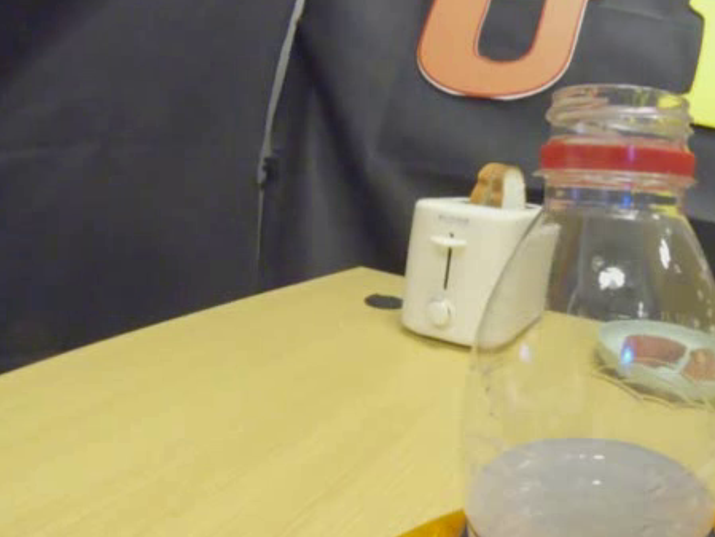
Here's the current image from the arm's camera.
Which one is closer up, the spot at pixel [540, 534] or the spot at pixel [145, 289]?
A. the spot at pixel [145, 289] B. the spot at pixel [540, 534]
B.
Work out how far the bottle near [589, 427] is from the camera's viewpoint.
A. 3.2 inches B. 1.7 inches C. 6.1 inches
A.
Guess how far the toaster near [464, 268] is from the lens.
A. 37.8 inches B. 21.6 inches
B.
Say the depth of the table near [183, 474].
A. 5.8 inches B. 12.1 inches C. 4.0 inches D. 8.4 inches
B.
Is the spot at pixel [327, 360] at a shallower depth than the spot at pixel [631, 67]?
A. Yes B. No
A.
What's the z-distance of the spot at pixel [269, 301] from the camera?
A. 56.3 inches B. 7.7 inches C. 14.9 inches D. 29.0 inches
D.
